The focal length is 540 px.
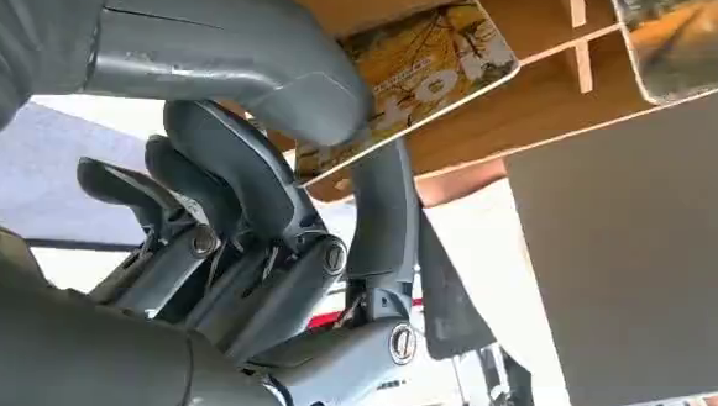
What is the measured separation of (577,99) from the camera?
0.545 feet

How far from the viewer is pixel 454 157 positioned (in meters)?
0.18

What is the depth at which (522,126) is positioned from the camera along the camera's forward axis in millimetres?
170

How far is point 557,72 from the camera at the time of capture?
0.17 m

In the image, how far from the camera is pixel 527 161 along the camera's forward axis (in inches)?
12.20

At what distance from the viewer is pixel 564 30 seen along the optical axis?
13.7cm

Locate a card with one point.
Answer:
(419, 72)

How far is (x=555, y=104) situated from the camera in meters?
0.17

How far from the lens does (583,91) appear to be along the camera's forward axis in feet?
0.54
